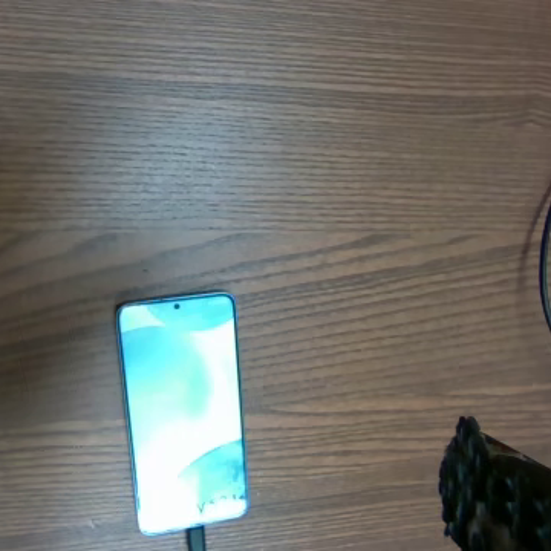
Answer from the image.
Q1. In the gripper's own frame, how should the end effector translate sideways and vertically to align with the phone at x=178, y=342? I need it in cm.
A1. left: 2.3; down: 10.1

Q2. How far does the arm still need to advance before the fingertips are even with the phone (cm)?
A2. 19.0

